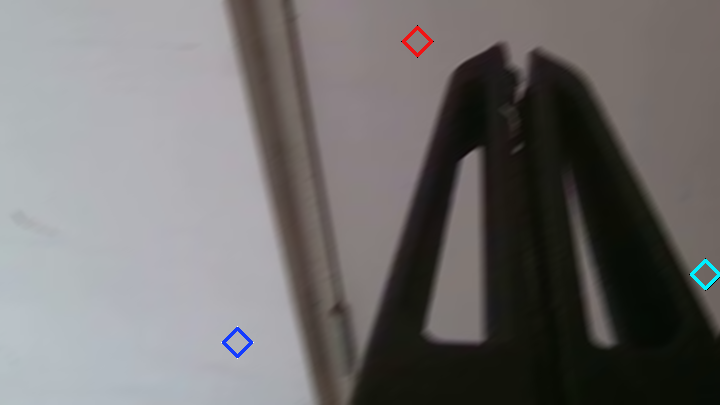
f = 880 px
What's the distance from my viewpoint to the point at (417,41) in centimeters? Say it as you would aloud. sixty-two centimetres
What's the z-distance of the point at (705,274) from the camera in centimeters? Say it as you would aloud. seventy-four centimetres
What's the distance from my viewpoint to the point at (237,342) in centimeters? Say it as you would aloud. eighty-nine centimetres
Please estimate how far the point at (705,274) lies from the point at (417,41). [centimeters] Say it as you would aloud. thirty-three centimetres
